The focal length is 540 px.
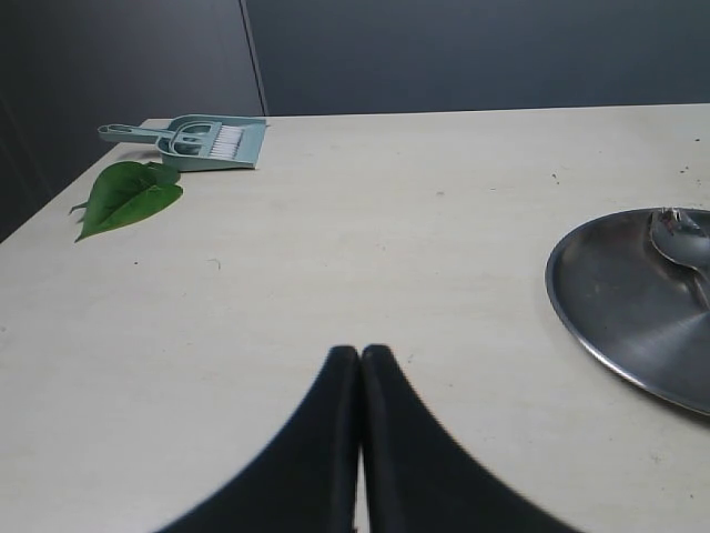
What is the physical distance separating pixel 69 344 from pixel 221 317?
0.106m

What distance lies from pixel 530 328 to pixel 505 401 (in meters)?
0.064

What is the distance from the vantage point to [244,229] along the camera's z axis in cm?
49.0

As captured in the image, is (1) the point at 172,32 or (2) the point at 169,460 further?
(1) the point at 172,32

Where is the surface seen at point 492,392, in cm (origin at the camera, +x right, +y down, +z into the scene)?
(8.2, 8.9, 32.4)

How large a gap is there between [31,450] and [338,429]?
1.026 ft

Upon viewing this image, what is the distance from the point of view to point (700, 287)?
373 mm

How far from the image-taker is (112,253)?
477 mm

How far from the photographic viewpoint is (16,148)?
1256mm

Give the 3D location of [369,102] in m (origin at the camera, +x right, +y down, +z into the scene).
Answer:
(0.031, -0.252, 0.992)

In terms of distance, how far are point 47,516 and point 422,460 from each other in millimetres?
290

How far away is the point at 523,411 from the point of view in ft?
1.021

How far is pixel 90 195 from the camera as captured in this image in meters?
0.533

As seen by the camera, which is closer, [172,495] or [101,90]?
[172,495]

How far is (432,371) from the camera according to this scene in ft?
1.114

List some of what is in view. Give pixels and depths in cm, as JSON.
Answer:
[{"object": "brush", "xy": [204, 139], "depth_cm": 62.8}, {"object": "plate", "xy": [622, 310], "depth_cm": 36.2}, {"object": "loose green leaf", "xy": [128, 194], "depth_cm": 54.5}]

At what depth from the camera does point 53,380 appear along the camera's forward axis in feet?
1.186

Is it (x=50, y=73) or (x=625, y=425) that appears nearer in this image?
(x=625, y=425)
